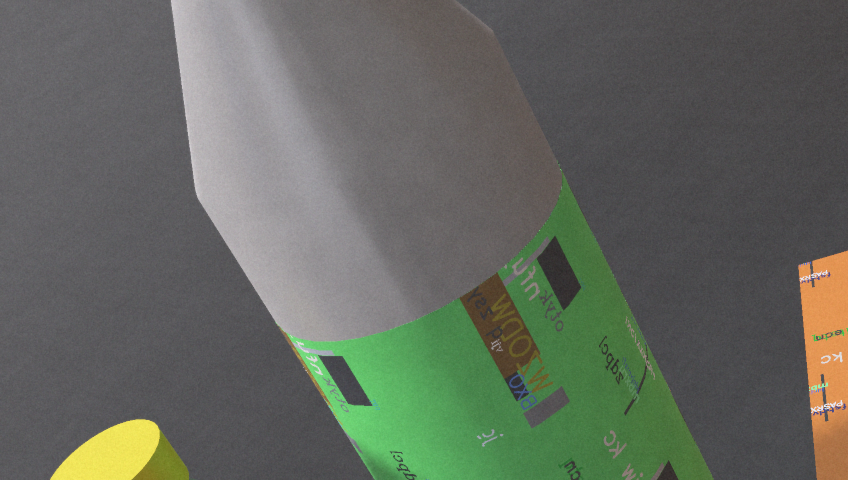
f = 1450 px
1. I wonder if the spot at pixel 219,106 is further away from the camera than the spot at pixel 830,415.
no
2. Tell me the distance from the viewpoint to the spot at pixel 133,411.
~67.9 cm
3. Check whether the distance from the camera to the spot at pixel 347,268 is below 12 cm.
no
4. What is the true 3D distance from the spot at pixel 580,69 to the spot at pixel 347,268?
~48.6 cm
5. Which one is more in the foreground, the spot at pixel 526,278 or the spot at pixel 642,24?
the spot at pixel 526,278
